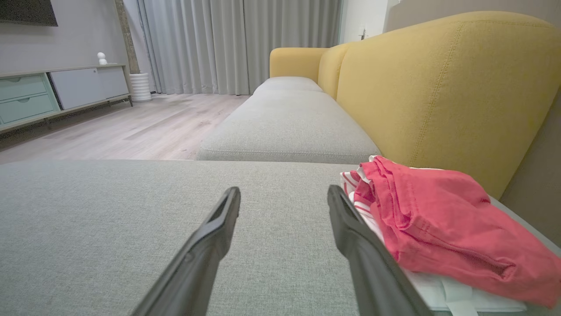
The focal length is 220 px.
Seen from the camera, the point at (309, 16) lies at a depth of 3023 millimetres.
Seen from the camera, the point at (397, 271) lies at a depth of 63 millimetres.
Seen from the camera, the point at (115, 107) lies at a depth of 2631 millimetres.
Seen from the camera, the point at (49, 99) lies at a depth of 1692 millimetres.
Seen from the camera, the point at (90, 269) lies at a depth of 201 millimetres.
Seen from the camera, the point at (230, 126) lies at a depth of 711 millimetres.
